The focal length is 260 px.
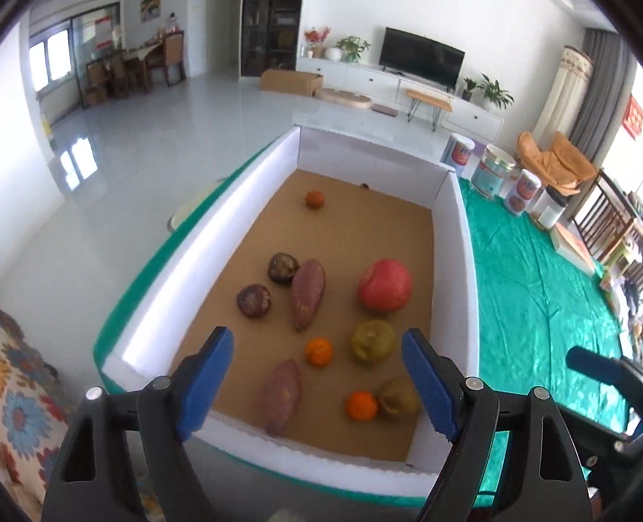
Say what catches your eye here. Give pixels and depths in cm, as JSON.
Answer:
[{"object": "brownish pear", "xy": [399, 399], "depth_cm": 21.6}, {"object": "small orange tangerine", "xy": [319, 352], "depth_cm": 25.8}, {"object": "large red apple", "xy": [385, 284], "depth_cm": 28.5}, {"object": "white foam-walled box", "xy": [252, 202], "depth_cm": 35.4}, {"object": "long purple-brown sweet potato", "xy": [307, 292], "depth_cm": 29.0}, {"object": "yellow-green pear", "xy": [372, 341], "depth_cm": 25.1}]

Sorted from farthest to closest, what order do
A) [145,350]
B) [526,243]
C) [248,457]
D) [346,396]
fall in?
[526,243] > [346,396] > [145,350] > [248,457]

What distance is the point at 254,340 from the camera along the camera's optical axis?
27.6 centimetres

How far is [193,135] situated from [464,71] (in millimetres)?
2722

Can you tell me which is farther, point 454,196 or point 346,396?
point 454,196

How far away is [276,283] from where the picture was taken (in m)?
0.33

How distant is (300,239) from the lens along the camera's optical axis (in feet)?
1.24

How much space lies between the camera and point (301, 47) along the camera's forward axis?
7.158 feet

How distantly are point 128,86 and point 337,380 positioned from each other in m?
4.62

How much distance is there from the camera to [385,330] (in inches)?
10.23

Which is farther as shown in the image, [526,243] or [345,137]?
[526,243]

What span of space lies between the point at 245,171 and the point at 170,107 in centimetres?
283.9

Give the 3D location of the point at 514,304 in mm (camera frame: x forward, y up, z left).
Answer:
(357, -76, -339)

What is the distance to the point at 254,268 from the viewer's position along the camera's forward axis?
33.6 cm

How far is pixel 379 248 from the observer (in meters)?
0.39

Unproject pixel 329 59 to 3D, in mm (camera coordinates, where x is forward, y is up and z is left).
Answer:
(2230, 2231, -108)

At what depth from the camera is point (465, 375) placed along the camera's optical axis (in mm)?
185

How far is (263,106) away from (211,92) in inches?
37.26
